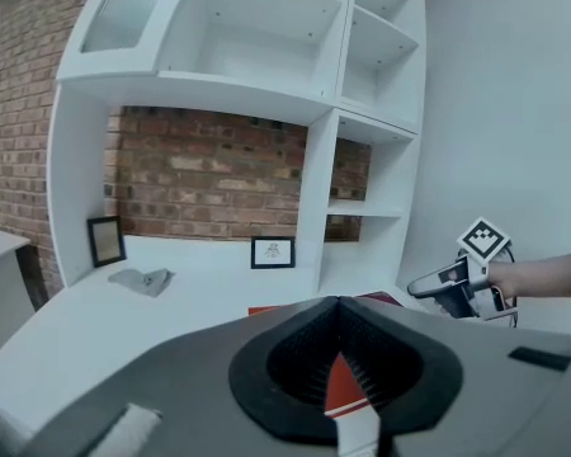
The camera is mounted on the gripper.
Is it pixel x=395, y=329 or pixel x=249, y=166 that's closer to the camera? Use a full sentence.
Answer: Between pixel x=395, y=329 and pixel x=249, y=166, the lens is nearest to pixel x=395, y=329.
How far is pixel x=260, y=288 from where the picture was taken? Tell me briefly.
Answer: The image puts pixel x=260, y=288 at a depth of 57.7 cm.
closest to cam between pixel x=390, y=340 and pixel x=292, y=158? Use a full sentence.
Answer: Of the two, pixel x=390, y=340 and pixel x=292, y=158, the one nearest the camera is pixel x=390, y=340.
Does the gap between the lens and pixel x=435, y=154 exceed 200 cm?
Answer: no
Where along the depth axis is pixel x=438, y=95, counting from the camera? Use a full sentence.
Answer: From the viewpoint of this photo, pixel x=438, y=95 is 60.7 cm away.
